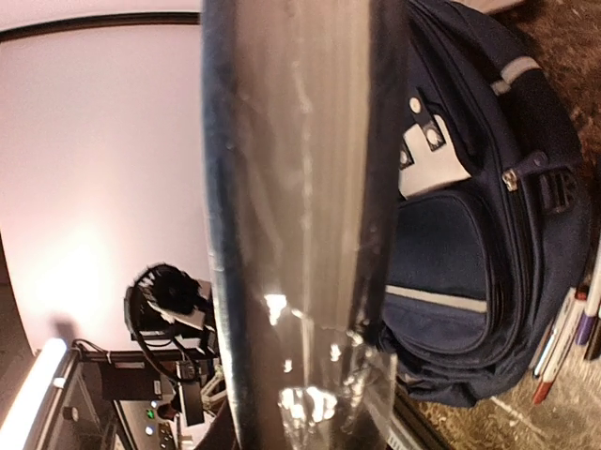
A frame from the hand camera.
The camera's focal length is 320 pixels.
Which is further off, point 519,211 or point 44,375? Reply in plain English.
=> In terms of distance to the camera, between point 519,211 and point 44,375 the larger belongs to point 44,375.
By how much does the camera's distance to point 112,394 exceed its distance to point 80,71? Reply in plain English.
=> Behind point 80,71, at a greater camera distance, sits point 112,394, by 194 mm.
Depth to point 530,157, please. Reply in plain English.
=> The picture puts point 530,157 at a depth of 191 mm.
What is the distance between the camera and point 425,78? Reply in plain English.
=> Point 425,78 lies at roughly 249 mm from the camera.
